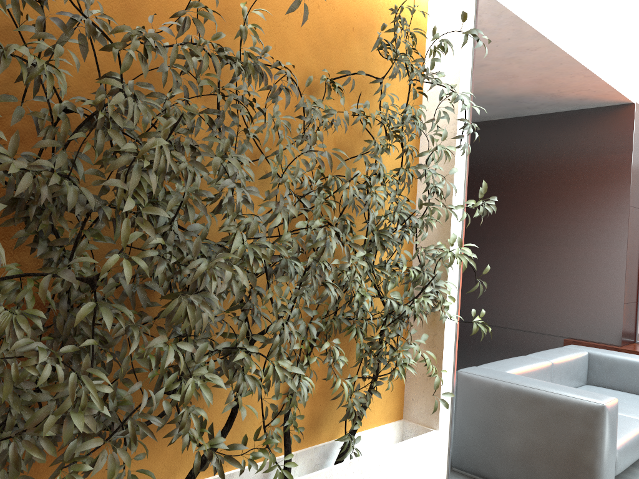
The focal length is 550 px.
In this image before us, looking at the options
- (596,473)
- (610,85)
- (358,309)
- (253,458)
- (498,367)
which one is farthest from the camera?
(610,85)

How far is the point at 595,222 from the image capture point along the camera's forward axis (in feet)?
18.5

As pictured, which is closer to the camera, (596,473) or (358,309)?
(358,309)

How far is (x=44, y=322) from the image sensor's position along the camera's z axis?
5.57 ft

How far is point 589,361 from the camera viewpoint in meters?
4.68

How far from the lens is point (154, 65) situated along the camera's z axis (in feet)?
6.90

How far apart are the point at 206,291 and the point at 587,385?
392 cm

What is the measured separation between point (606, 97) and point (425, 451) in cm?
404

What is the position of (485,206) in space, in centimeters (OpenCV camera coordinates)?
(90, -18, 302)

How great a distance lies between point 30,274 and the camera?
4.68 ft

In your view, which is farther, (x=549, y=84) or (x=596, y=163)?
(x=596, y=163)

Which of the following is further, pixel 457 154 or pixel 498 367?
pixel 498 367

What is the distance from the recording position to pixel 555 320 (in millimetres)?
5861

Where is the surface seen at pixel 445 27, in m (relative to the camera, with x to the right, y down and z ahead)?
(0.74, -1.25, 3.25)

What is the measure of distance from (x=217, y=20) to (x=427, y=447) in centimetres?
244

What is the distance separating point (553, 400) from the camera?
316 centimetres

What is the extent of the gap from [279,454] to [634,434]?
7.40ft

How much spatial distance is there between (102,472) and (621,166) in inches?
211

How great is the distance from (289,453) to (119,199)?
1472 millimetres

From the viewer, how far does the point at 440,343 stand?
10.4 feet

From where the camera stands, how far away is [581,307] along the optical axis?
568 cm

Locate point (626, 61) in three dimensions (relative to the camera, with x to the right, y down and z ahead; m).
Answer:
(2.89, -1.68, 5.22)

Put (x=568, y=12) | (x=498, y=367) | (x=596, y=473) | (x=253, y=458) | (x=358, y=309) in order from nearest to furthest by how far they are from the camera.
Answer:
(x=253, y=458)
(x=358, y=309)
(x=596, y=473)
(x=498, y=367)
(x=568, y=12)
